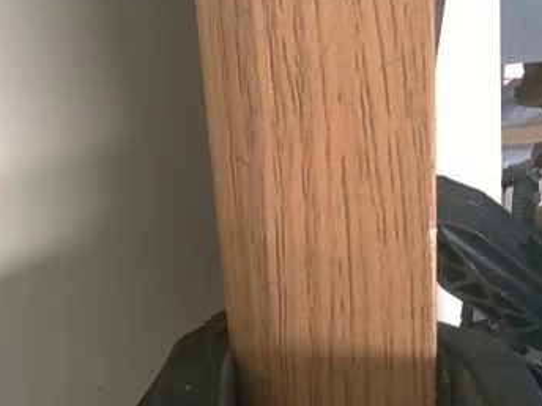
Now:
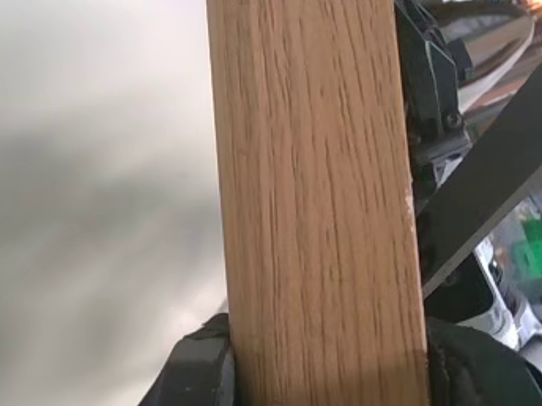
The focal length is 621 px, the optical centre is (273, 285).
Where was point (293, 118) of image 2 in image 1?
moved
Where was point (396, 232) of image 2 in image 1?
moved
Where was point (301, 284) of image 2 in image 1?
moved
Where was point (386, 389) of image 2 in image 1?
moved
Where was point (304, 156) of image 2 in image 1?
moved
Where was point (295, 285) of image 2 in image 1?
moved
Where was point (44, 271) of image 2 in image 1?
hidden
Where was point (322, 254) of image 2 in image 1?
moved
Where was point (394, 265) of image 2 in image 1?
moved
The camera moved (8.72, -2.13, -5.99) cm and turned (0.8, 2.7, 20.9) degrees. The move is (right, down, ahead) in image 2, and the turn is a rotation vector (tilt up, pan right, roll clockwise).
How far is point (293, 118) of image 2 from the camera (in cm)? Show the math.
In image 1: it moved, so can't triangulate
Depth by eye ≈ 8.7 cm
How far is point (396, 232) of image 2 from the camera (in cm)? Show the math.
In image 1: it moved, so can't triangulate
Depth by eye ≈ 8.4 cm
